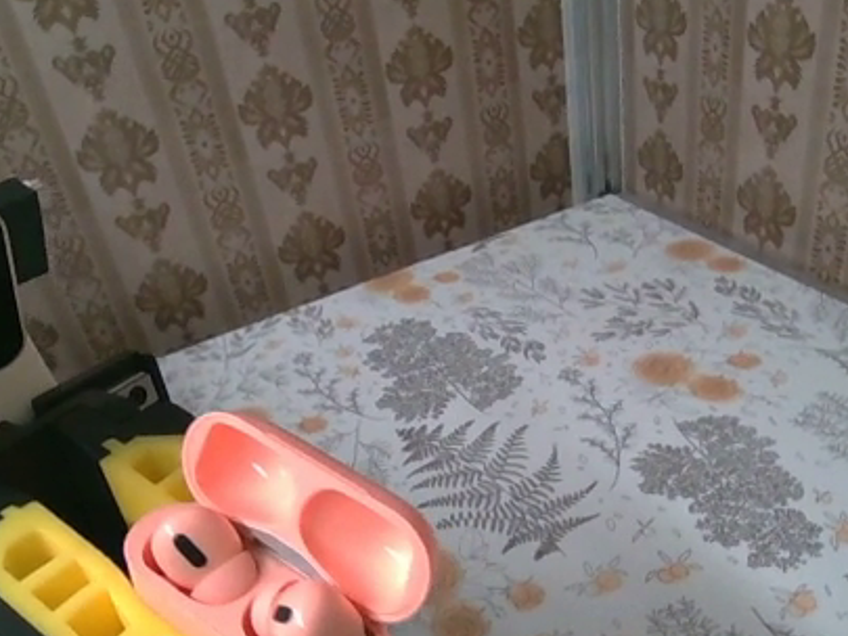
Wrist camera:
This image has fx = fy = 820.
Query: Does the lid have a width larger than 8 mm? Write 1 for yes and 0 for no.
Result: 1
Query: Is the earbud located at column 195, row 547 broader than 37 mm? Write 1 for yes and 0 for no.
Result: 0
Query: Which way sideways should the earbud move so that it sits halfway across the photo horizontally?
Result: right
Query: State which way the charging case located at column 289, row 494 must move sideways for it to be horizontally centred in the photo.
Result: right
